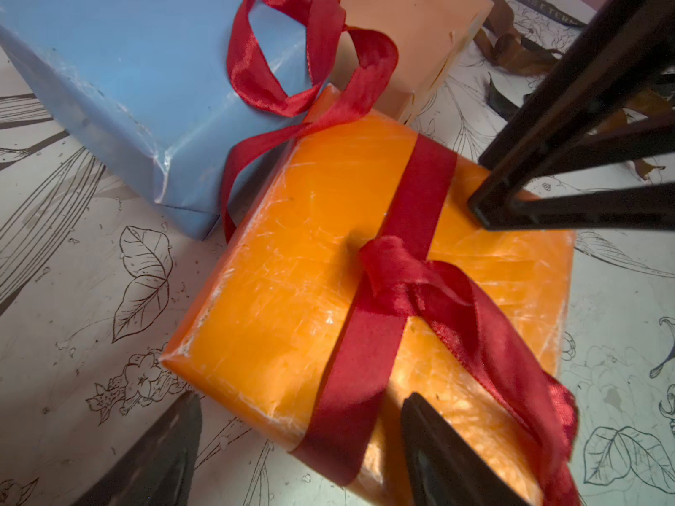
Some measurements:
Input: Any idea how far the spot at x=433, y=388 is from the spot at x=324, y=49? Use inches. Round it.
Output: around 6 inches
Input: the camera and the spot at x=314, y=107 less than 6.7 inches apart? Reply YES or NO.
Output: YES
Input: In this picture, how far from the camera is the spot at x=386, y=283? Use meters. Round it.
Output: around 0.10 meters
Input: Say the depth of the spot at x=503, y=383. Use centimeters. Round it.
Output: around 10 centimeters
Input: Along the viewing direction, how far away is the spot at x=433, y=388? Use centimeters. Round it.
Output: around 10 centimeters
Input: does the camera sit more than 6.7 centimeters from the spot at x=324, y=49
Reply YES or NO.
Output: YES
